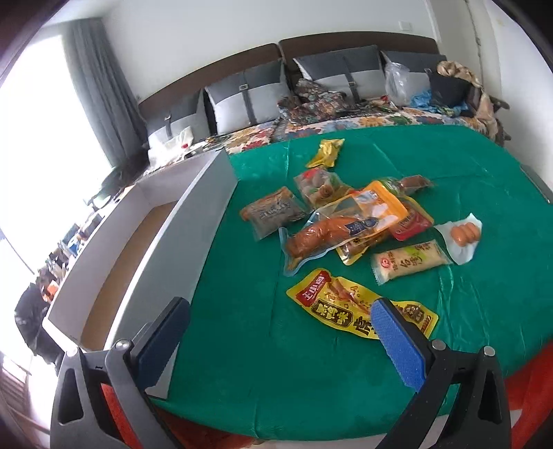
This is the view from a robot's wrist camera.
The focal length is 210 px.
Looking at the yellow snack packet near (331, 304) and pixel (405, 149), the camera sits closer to the yellow snack packet near (331, 304).
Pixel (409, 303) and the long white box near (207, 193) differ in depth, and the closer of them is pixel (409, 303).
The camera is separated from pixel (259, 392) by 17.0 cm.
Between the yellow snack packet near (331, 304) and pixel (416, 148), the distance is 45.6 cm.
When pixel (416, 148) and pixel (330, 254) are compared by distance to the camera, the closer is pixel (330, 254).
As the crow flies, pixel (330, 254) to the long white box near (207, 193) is 23.8 cm.
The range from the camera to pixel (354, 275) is 23.9 cm.
